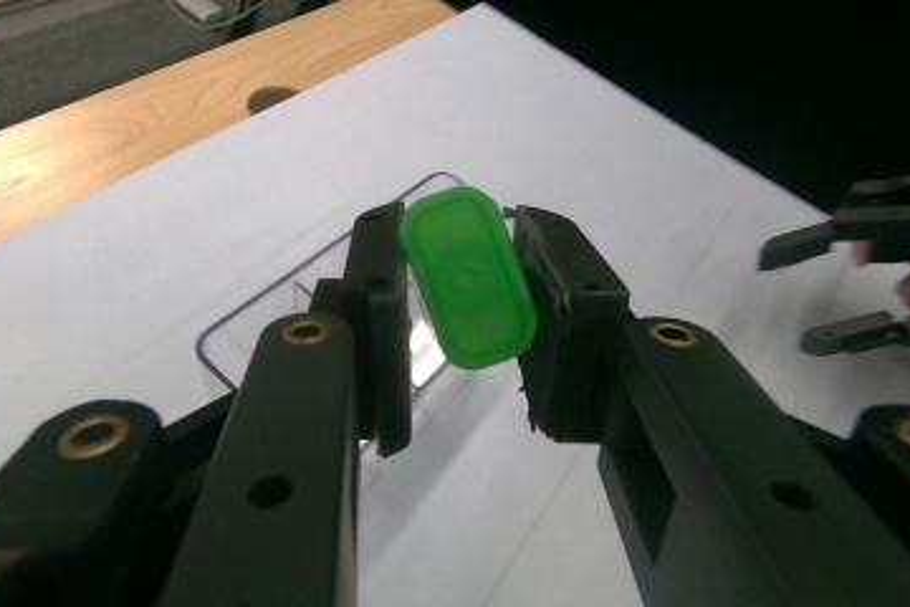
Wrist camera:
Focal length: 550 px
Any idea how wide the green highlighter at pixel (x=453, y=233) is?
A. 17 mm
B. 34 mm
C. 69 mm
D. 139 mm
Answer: A
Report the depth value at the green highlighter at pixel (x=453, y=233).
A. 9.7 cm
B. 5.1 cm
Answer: A
